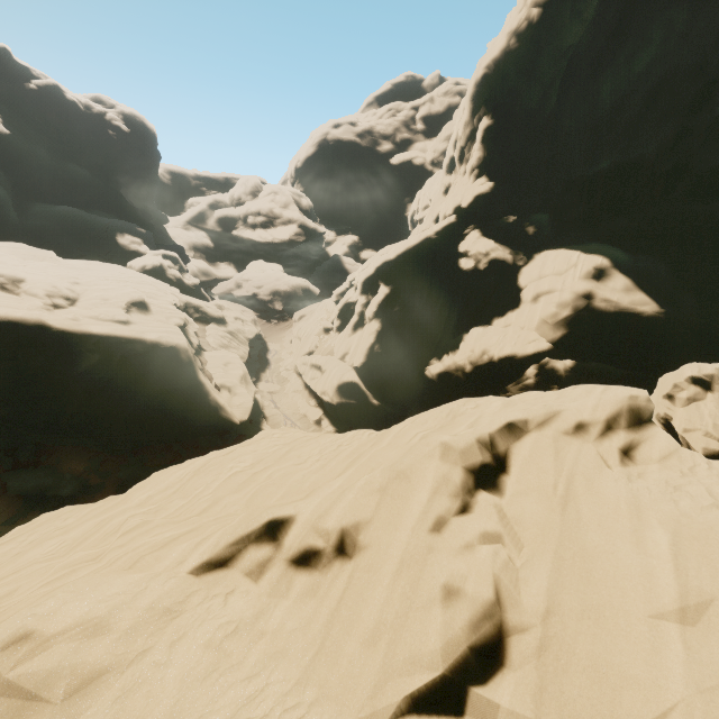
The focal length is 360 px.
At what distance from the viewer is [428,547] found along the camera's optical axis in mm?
6395

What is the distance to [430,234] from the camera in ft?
113

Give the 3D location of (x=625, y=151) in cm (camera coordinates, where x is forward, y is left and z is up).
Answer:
(3316, -2450, 1922)

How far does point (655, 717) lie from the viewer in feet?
14.3

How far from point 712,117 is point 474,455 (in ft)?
136

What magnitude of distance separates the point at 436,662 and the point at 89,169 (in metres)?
79.2

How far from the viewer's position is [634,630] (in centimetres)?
505

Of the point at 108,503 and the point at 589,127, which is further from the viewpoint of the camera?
the point at 589,127

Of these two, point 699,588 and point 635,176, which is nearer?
point 699,588

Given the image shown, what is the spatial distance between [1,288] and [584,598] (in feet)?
121

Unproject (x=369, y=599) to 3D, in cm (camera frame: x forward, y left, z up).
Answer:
(631, -17, -421)

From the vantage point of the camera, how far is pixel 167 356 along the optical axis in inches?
1137

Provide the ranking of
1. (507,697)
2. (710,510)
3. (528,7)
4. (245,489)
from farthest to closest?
(528,7), (245,489), (710,510), (507,697)

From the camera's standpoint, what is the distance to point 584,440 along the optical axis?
324 inches

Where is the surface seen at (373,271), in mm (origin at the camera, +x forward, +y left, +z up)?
(36875, -1440, 9046)

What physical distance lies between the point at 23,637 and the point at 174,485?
8153mm

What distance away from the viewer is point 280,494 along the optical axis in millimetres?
10539

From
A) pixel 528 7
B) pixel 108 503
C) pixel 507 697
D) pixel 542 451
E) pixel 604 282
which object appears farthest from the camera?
pixel 528 7

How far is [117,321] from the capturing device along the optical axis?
28.6 m

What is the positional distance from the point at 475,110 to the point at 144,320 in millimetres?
36731

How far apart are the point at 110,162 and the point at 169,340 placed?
5203 cm

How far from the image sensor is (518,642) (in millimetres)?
5512

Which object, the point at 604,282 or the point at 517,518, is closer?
the point at 517,518
